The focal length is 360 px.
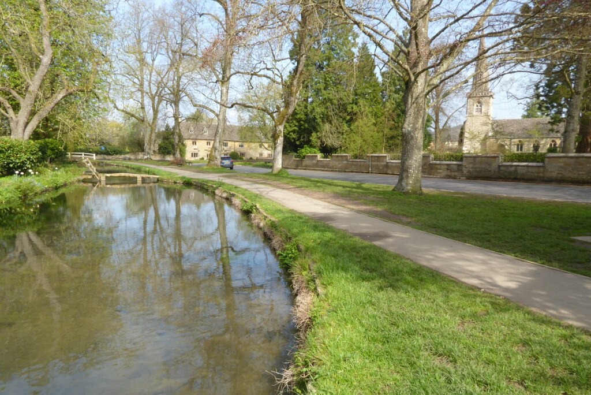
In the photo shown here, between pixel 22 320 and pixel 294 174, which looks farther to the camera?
pixel 294 174

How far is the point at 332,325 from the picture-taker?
3650 mm

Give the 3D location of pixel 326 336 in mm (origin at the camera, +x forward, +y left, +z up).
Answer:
(3451, -296, -1334)

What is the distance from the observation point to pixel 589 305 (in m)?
3.85

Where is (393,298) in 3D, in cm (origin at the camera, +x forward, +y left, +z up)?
(412, -112, -115)

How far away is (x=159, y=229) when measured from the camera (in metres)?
10.0

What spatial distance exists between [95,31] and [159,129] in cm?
4937

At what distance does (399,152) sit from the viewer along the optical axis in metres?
31.0

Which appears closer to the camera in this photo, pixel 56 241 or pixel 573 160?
pixel 56 241

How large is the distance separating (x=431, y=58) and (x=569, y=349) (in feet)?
34.9

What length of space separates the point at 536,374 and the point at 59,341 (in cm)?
472

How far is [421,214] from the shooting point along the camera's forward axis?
30.5ft

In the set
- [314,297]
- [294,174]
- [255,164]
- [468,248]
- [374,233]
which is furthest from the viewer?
[255,164]

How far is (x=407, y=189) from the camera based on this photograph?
13.2 meters

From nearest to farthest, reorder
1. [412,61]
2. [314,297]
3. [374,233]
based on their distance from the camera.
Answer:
1. [314,297]
2. [374,233]
3. [412,61]

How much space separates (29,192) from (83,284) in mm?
12369

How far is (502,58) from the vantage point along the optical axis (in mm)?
12141

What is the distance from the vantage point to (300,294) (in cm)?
511

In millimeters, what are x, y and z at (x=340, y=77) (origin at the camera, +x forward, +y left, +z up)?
(17859, -2216, 5932)

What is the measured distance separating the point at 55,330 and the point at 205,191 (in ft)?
48.3

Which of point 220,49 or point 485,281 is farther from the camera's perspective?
point 220,49

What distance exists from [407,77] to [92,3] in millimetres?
16250

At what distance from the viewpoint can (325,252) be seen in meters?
5.88
